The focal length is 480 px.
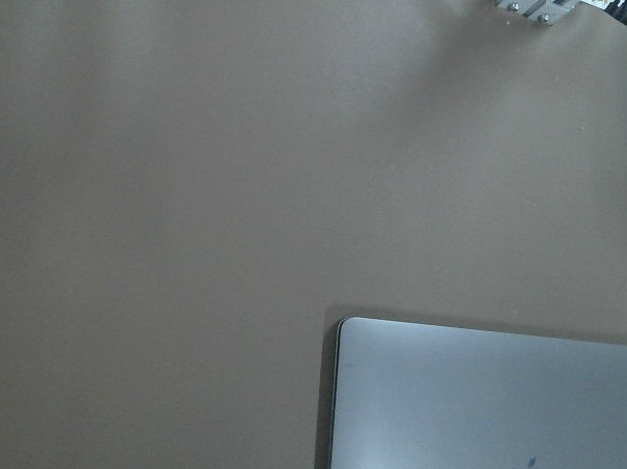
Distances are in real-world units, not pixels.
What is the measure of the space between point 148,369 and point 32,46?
0.214m

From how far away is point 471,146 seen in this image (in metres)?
0.392

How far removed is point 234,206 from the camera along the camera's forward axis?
0.325 meters

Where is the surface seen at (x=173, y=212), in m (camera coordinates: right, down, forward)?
(-0.091, -0.014, 0.312)

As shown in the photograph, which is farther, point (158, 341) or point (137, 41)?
point (137, 41)

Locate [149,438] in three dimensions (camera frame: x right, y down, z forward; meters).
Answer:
(-0.098, 0.122, 0.285)

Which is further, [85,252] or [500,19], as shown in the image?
[500,19]

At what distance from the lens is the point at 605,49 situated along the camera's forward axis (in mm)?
456

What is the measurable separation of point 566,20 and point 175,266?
1.355 ft

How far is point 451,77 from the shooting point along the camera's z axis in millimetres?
397

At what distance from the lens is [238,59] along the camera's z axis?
13.50 inches

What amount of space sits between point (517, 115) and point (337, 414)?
0.288m

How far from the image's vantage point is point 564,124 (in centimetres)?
42.6

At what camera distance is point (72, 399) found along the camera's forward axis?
0.276 meters

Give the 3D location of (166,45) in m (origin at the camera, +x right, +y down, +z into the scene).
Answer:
(-0.100, -0.129, 0.328)

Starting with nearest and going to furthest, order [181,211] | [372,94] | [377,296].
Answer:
1. [181,211]
2. [377,296]
3. [372,94]

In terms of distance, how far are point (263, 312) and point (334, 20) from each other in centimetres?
22.8

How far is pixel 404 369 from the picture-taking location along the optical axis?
0.335 metres

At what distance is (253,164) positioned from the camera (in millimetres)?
334

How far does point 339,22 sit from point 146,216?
0.209 meters

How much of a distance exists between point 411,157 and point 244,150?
5.14 inches

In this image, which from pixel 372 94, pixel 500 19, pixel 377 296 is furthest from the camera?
pixel 500 19

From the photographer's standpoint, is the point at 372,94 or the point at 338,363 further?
the point at 372,94
